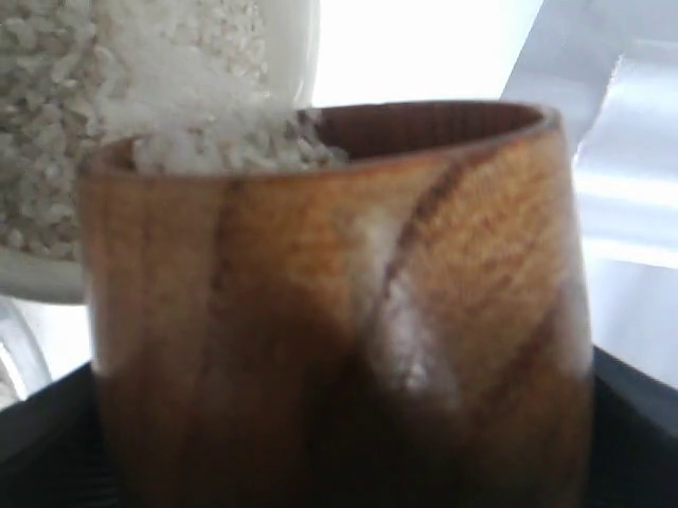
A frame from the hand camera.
the cup seen at (339,307) distance from viewpoint = 5.9cm
the point at (393,448) distance from viewpoint = 6.3cm
the point at (272,459) distance from viewpoint = 6.3cm
the point at (451,286) distance from viewpoint = 6.2cm
